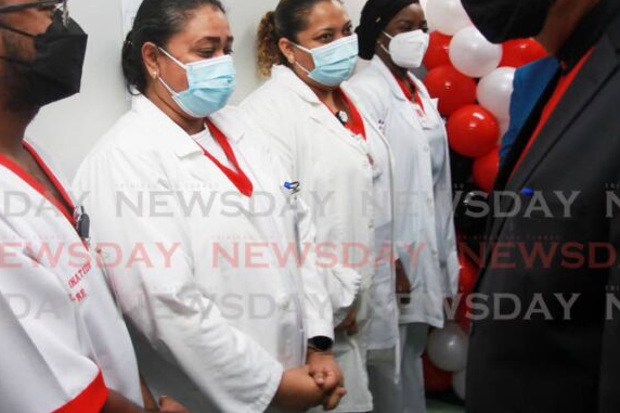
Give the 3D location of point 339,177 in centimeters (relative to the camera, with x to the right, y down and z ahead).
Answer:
(9, -10, 193)

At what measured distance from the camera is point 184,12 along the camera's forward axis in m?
1.45

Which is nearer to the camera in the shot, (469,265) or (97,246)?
(97,246)

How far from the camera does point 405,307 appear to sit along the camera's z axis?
2.41 metres

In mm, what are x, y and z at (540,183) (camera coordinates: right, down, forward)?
(300, -32, 814)

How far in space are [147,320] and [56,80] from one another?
53 cm

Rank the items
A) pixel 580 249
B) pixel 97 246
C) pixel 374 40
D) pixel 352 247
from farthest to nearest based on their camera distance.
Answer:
pixel 374 40 → pixel 352 247 → pixel 97 246 → pixel 580 249

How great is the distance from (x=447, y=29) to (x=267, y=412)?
7.30ft

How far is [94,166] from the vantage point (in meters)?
1.32

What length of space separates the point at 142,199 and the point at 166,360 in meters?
0.37

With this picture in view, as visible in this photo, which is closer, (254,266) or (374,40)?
(254,266)

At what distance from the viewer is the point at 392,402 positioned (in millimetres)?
2374

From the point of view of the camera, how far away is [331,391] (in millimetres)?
1582

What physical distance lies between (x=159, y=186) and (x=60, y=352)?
1.76 ft

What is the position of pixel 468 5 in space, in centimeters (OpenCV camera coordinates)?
(26, -33, 99)

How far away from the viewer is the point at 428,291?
95.0 inches

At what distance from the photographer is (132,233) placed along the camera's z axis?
1258 mm

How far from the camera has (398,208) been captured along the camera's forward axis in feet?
7.64

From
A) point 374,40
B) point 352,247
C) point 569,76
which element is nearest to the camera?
point 569,76

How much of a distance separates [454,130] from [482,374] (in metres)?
2.06

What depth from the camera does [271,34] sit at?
6.85ft

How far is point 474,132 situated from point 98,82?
70.9 inches

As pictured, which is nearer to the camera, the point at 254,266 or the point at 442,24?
the point at 254,266
